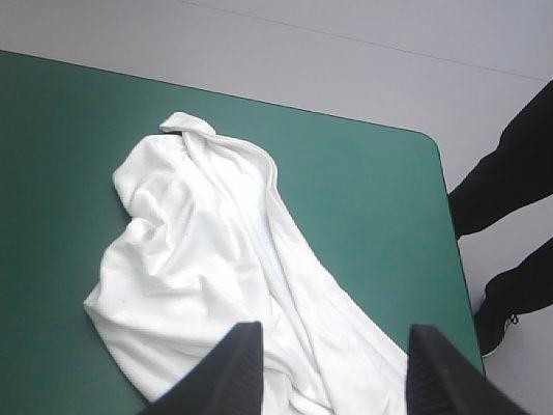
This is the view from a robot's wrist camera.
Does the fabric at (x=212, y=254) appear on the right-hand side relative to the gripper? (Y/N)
N.
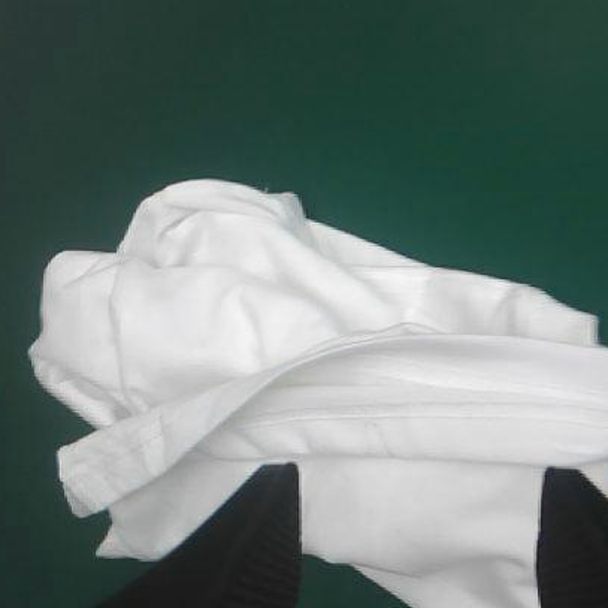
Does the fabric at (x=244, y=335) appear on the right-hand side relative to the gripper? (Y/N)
N.
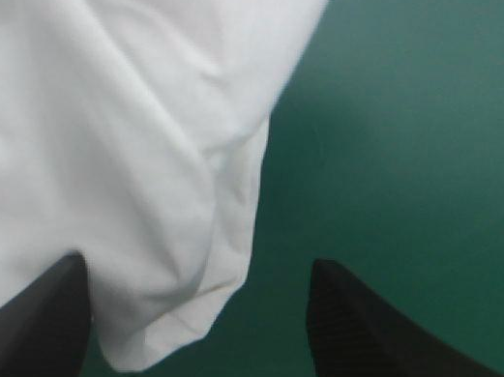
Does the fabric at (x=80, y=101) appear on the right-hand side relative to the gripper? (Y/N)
N.
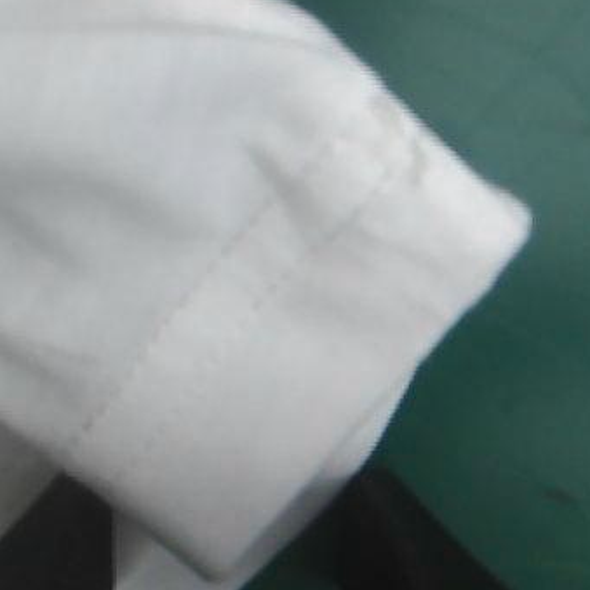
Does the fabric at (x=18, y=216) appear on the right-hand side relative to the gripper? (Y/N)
N.
